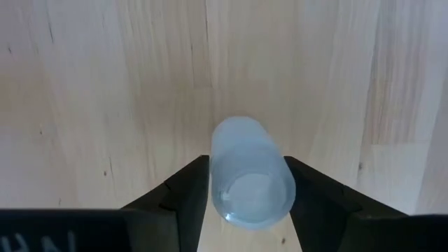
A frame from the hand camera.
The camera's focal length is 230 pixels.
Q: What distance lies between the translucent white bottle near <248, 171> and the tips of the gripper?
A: around 26 mm
